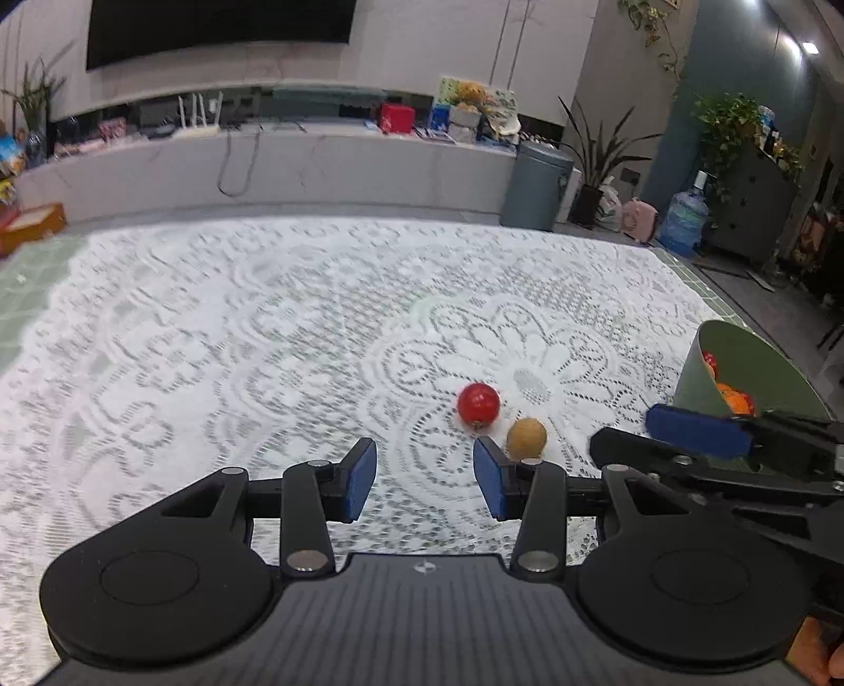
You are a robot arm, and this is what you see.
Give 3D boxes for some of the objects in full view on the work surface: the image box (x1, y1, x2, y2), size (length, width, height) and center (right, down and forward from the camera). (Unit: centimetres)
1. red cherry tomato: [457, 383, 501, 428], [2.6, 2.2, 2.3], [3.6, 4.4, 25.2] cm

